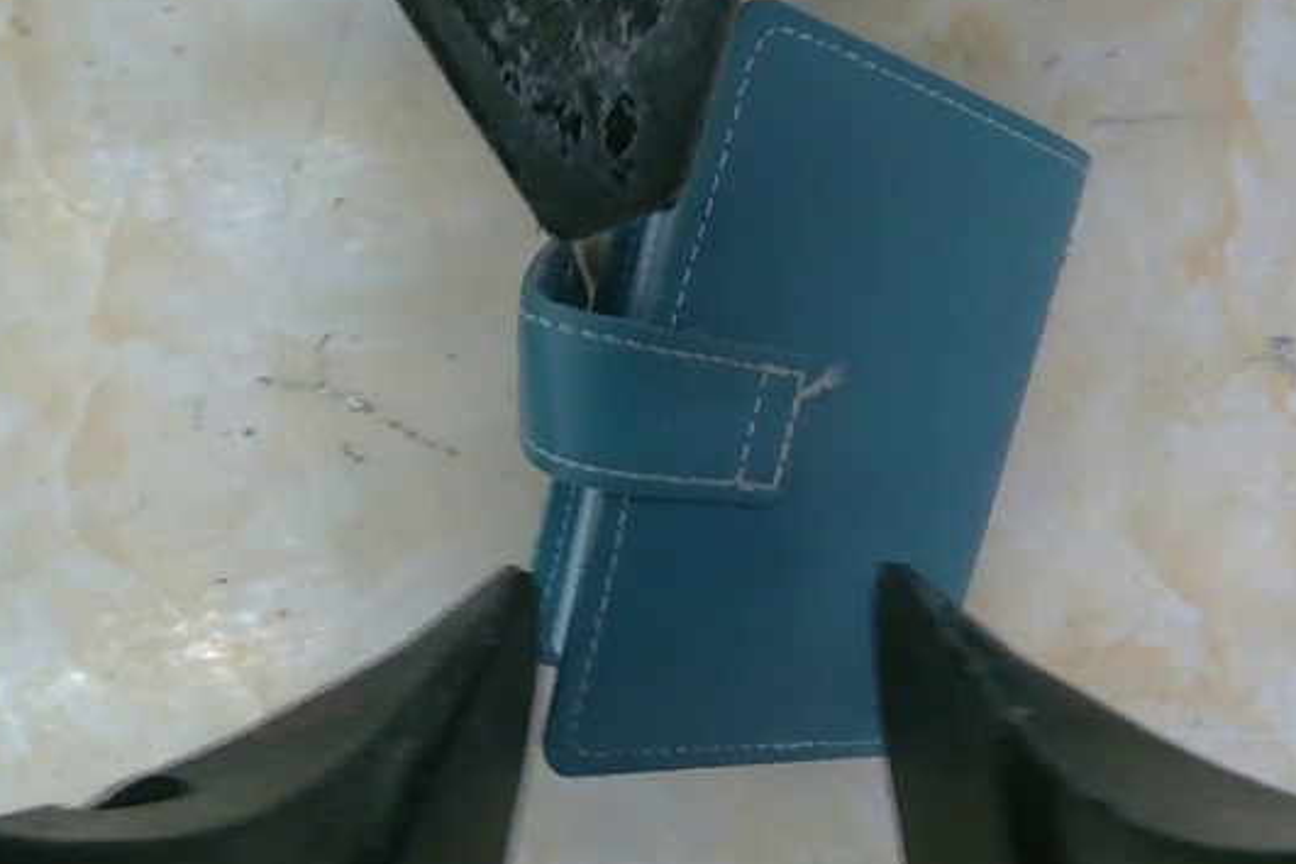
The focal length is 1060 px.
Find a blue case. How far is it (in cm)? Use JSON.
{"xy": [774, 396], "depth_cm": 13.8}
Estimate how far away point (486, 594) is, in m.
0.13
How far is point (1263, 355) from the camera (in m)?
0.20
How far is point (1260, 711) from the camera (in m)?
0.22
